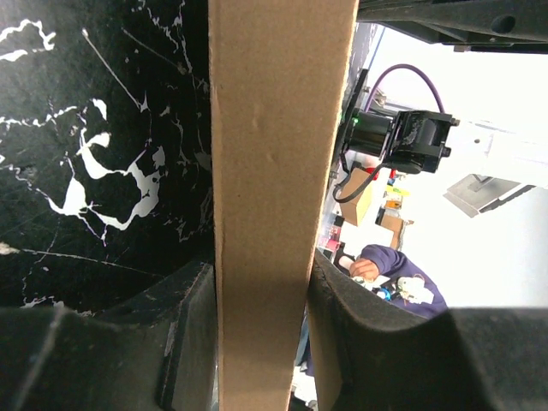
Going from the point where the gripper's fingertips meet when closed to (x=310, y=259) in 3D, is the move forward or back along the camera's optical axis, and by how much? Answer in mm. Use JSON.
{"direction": "back", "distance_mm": 42}

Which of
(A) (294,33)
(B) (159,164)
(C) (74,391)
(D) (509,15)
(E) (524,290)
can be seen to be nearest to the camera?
(C) (74,391)

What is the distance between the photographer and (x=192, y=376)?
0.082 m

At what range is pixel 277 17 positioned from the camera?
0.070 m

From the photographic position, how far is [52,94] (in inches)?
2.82

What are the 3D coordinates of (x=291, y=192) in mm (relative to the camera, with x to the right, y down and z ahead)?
(7, -4, 93)

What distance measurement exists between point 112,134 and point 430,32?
0.204m

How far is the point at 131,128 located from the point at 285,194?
4.8cm

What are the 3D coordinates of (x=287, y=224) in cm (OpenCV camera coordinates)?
(0.6, 0.5, 9.9)

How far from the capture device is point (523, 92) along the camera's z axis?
180.8cm

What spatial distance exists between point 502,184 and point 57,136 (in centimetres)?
102.4

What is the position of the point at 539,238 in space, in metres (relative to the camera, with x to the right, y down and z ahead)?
(2.259, 0.256, 2.751)

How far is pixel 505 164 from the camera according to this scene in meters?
0.439

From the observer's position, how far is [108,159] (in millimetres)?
92

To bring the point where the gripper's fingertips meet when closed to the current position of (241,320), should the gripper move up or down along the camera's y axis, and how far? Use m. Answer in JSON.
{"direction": "down", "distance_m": 0.022}

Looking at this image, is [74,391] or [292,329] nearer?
[74,391]

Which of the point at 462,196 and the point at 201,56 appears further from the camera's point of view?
the point at 462,196

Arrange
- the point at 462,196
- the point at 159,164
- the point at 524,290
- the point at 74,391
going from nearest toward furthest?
1. the point at 74,391
2. the point at 159,164
3. the point at 462,196
4. the point at 524,290

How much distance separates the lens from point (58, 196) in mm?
81

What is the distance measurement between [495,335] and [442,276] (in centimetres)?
326.3

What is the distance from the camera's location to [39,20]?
0.212ft

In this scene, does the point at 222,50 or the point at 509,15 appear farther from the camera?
the point at 509,15

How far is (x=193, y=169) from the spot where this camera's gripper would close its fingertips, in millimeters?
46

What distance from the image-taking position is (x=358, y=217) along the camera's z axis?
934 millimetres

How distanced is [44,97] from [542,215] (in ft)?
11.597

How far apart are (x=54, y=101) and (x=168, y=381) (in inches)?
2.50

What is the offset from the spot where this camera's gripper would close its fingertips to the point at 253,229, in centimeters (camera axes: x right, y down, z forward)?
(-0.3, -1.2, -5.0)
